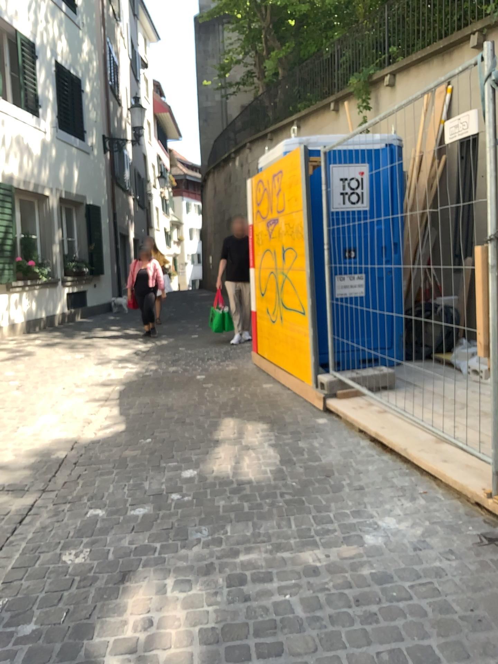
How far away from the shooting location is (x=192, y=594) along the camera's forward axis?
2188 millimetres

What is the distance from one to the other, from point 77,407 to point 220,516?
258cm

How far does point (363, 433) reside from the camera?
154 inches

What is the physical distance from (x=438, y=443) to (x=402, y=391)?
1.16 m

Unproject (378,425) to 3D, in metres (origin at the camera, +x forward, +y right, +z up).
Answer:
(3.75, 0.86, -0.64)

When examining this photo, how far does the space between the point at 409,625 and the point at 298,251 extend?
3.40 meters

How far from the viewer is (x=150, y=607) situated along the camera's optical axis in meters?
2.12

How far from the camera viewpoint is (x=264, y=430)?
163 inches

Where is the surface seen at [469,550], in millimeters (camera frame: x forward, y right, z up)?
(2396, 939, -941)

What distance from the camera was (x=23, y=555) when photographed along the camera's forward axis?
2.56 metres

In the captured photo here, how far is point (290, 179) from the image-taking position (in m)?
4.75

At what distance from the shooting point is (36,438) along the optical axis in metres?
4.21

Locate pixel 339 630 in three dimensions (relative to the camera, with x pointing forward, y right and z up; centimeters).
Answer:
(193, 31, -104)

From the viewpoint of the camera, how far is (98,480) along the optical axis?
3383 mm

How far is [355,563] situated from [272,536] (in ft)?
1.39

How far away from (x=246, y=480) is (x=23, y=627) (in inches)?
58.0

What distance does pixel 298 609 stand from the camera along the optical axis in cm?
205
